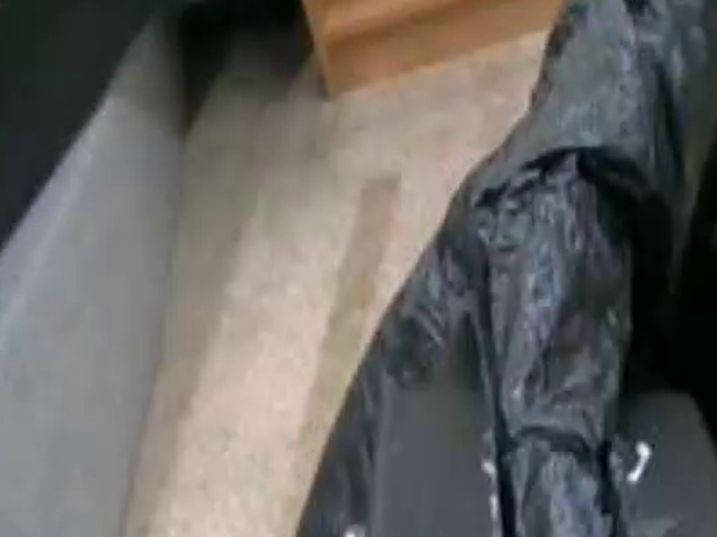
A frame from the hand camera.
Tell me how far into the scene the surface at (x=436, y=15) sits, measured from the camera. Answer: About 110.0 cm.
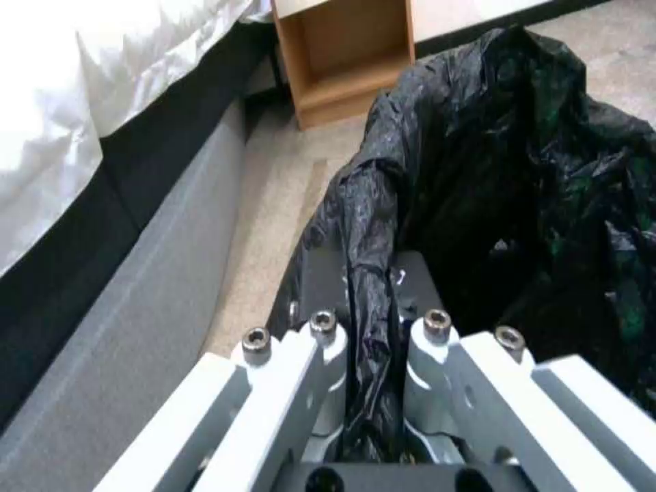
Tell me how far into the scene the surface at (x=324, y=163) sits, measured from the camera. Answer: About 94.2 cm.
